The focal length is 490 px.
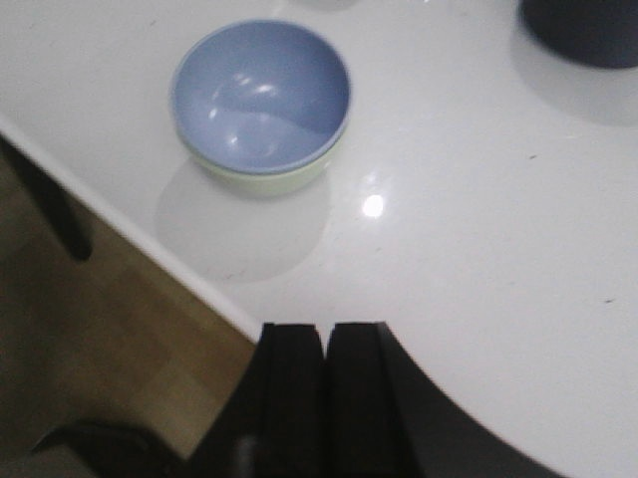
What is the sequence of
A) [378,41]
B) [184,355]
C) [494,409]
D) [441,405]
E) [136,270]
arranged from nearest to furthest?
[441,405], [494,409], [378,41], [184,355], [136,270]

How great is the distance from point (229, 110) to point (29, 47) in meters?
0.235

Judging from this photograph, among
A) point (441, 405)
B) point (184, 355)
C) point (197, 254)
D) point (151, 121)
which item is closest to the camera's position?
point (441, 405)

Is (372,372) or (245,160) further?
(245,160)

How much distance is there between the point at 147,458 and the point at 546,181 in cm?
84.4

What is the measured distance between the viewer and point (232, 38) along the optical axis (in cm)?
39.1

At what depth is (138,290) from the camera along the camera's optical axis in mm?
1199

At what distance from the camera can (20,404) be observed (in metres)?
1.065

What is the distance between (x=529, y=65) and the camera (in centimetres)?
49.9

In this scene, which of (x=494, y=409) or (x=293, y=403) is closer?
(x=293, y=403)

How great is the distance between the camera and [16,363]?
1.111 metres

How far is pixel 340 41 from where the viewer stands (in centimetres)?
50.8

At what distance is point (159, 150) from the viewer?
42.9 centimetres

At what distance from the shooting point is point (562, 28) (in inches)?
18.99

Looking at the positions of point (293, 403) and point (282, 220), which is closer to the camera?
point (293, 403)

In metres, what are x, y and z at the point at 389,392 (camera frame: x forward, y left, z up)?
(0.087, -0.013, -0.029)

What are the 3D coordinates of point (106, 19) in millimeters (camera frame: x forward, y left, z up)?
(511, 216, 215)

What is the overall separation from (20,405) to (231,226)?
959mm

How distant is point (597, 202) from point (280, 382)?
409mm

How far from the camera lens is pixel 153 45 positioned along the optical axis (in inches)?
19.47

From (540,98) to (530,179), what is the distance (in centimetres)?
10.2

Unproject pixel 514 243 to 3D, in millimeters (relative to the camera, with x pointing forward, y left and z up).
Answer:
(392, -158, -13)

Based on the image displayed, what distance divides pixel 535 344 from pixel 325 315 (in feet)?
0.493
